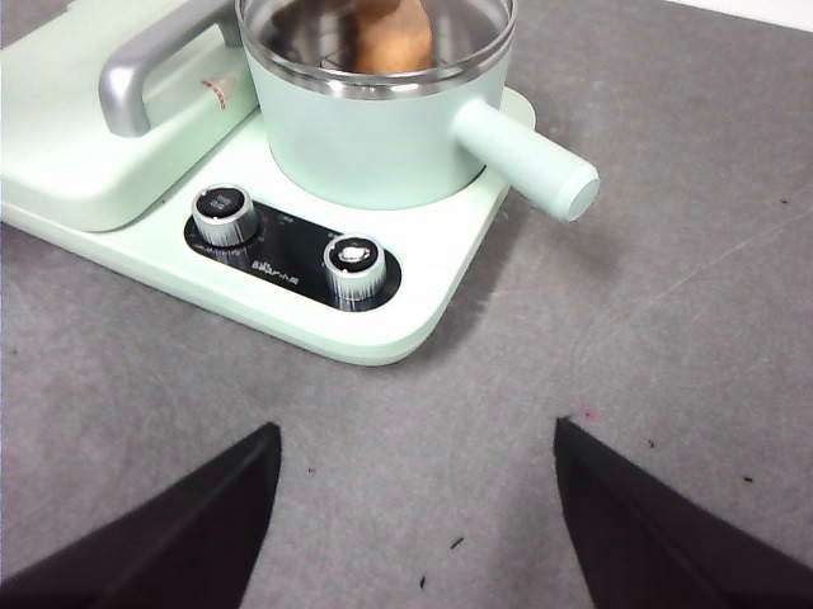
- If this photo were flipped horizontally, left to right, would the lid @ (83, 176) be on the left or right side of the knob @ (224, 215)?
- right
- If the image is turned a quarter turn counterclockwise, does the knob end up lower or higher than the lid?
- higher
